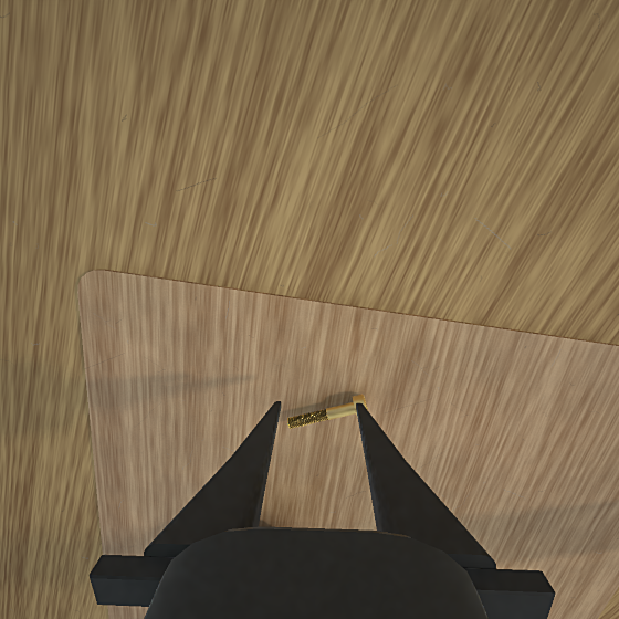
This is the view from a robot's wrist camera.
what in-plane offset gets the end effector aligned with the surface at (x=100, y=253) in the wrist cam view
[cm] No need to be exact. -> 14 cm left and 7 cm up, then it's aligned.
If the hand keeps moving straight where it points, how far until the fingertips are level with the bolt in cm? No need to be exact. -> About 4 cm along the axis.
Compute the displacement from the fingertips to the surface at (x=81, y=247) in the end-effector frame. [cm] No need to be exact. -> Roughly 15 cm left, 8 cm up and 5 cm forward.
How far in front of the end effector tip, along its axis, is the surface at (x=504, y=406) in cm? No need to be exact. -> 4 cm from the fingertips.
